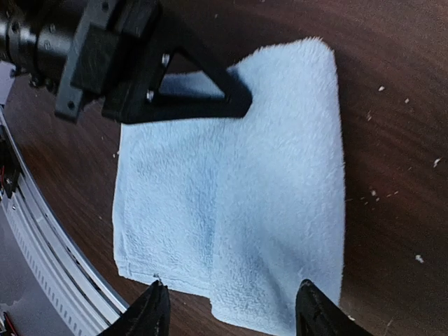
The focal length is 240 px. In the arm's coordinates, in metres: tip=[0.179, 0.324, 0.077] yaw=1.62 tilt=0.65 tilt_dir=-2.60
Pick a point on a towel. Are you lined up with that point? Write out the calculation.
Towel: pixel (229, 213)
Going straight down, the gripper lands at: (256, 267)
Error right in the image ~ -0.018 m
Error up in the image ~ 0.033 m
Image right, in the arm's axes = (cos(yaw), sin(yaw)) = (cos(1.62), sin(1.62)) = (-0.049, 0.999)
Image up, in the arm's axes = (-sin(yaw), cos(yaw)) = (-0.999, -0.049)
Move = error right * image right + error up * image up = -0.018 * (-0.049, 0.999) + 0.033 * (-0.999, -0.049) = (-0.032, -0.020) m
Goal = tip + move = (0.179, 0.324) + (-0.032, -0.020) = (0.147, 0.304) m
Length of the move = sqrt((-0.032)**2 + (-0.020)**2) = 0.038 m
Lined up (within 0.02 m)? 0.038 >= 0.02, so no
